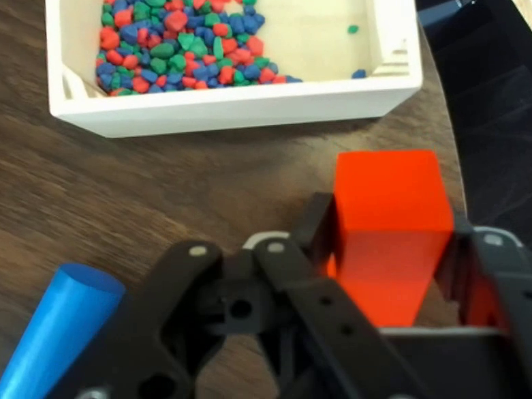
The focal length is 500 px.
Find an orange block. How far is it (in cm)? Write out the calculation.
Pixel: (394, 213)
Edge pixels: (339, 235), (448, 240)
Apparent size = √((448 - 339)² + (240 - 235)²) = 109 px
True size ≈ 3.2 cm
Depth = focal length × true size / apparent size = 500 × 3.2 / 109 = 14.7 cm
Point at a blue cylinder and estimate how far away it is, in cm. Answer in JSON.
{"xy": [82, 295], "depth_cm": 20.2}
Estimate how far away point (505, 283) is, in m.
0.10
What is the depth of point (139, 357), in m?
0.09
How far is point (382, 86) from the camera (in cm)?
17.8
